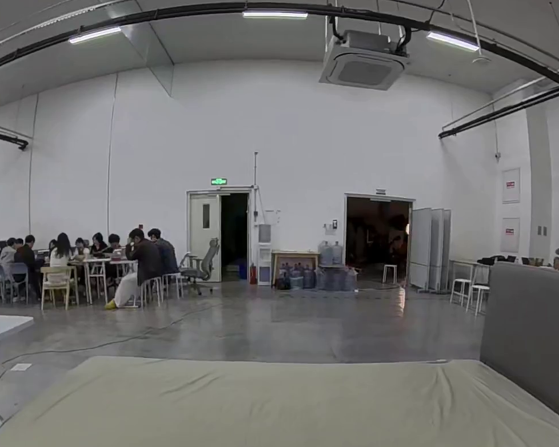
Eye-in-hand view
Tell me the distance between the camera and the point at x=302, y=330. Approx. 3.70 meters
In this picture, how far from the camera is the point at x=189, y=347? Approx. 2.94 meters
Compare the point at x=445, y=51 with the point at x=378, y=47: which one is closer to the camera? The point at x=378, y=47
